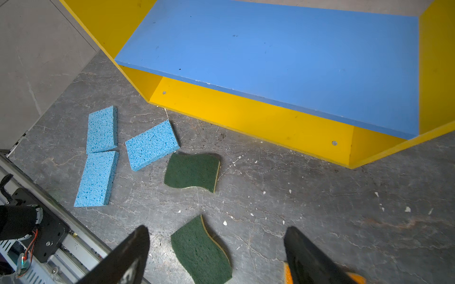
Is the dark-green wavy-edged sponge at pixel (201, 255) sitting left or right of the fingertips? Reply in plain English.

Going by the photo, left.

wrist view, how much up or down to line the jaws with the dark-green wavy-edged sponge at pixel (201, 255)? No need to be exact. Reply in plain English.

Shift 0.21 meters down to line up.

How far is the dark-green wavy-edged sponge at pixel (201, 255) beyond where the jaws currently end, along the gripper axis? No need to be exact. Reply in plain English.

Still 0.11 meters.

